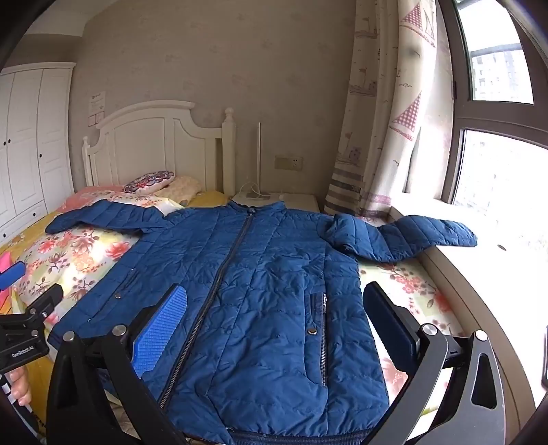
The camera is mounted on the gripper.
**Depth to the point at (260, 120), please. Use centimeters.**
roughly 119.3cm

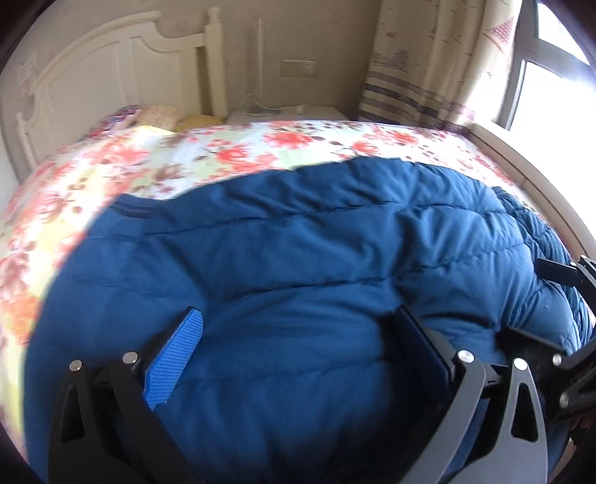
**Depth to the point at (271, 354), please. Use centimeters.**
roughly 8.7cm

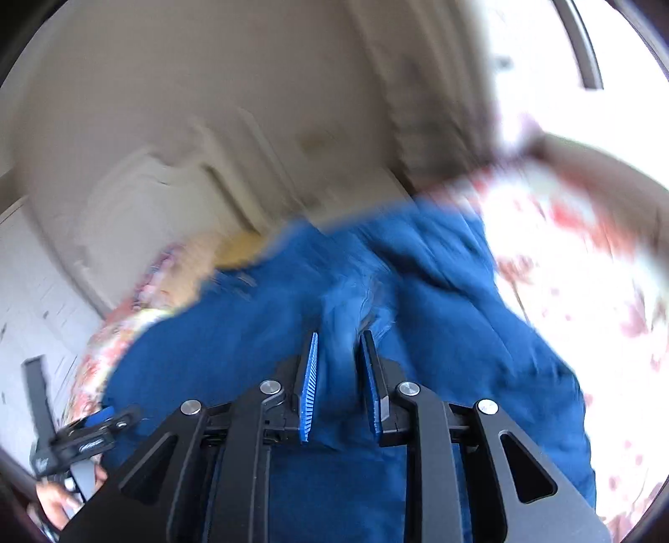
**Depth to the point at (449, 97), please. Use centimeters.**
roughly 37.0cm

